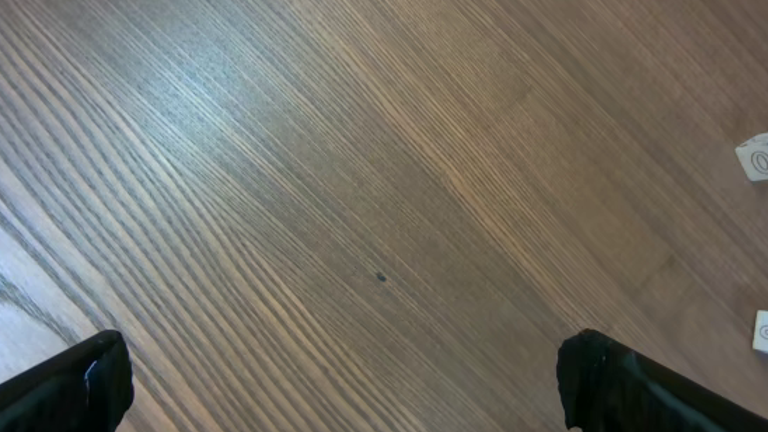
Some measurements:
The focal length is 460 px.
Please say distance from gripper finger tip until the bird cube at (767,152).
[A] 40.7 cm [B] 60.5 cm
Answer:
[A]
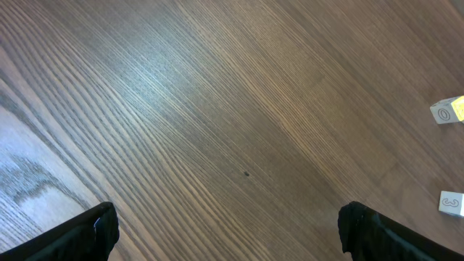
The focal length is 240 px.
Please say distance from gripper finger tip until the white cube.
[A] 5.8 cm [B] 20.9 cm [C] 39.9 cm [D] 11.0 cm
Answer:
[C]
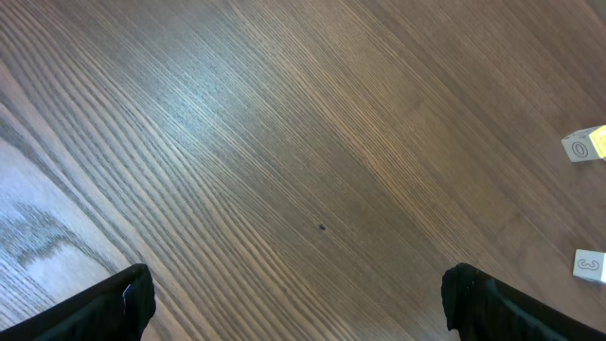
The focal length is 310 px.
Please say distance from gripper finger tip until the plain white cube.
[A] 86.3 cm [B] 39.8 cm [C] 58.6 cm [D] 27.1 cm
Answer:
[B]
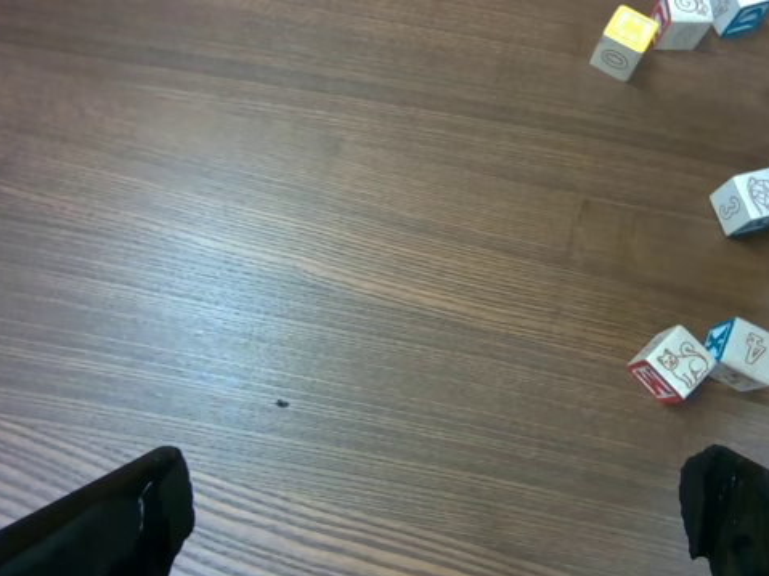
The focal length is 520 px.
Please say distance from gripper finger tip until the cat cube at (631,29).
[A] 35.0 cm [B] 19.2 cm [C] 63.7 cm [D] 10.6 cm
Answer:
[A]
